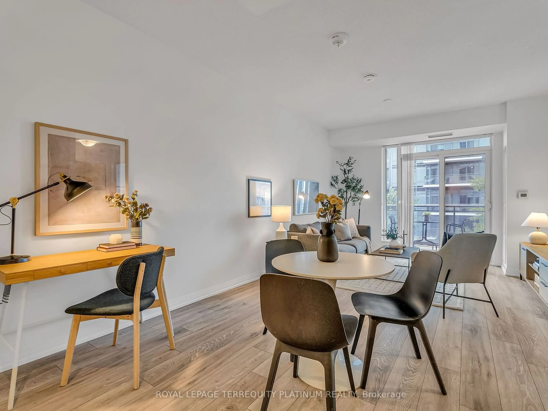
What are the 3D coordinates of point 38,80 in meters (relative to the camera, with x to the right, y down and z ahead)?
(-1.83, -0.98, 2.30)

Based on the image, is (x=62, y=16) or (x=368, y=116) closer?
(x=62, y=16)

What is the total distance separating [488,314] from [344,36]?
3.27 m

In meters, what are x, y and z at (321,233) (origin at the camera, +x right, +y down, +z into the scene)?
(0.38, 0.22, 2.27)

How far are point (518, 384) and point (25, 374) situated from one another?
11.1 ft

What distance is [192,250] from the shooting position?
3.46m

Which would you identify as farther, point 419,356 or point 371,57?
point 371,57

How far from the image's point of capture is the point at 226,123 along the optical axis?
394cm

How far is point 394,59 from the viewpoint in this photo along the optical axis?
3.29 meters

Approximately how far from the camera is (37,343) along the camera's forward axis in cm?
229

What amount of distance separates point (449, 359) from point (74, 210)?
3260 millimetres

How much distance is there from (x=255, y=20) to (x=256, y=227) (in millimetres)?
2729

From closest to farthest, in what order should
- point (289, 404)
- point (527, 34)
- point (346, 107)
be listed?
1. point (289, 404)
2. point (527, 34)
3. point (346, 107)

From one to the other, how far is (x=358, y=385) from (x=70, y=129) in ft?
9.69

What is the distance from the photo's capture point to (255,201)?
442cm

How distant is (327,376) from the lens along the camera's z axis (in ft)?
4.65

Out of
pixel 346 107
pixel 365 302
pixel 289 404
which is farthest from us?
pixel 346 107

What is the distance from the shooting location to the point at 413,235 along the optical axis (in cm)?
632

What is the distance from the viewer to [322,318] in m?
1.37

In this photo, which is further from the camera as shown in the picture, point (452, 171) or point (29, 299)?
point (452, 171)

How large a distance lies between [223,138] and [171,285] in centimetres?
195

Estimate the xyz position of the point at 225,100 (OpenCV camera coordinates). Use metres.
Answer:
(-0.65, -1.42, 3.92)

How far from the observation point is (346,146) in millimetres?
6718
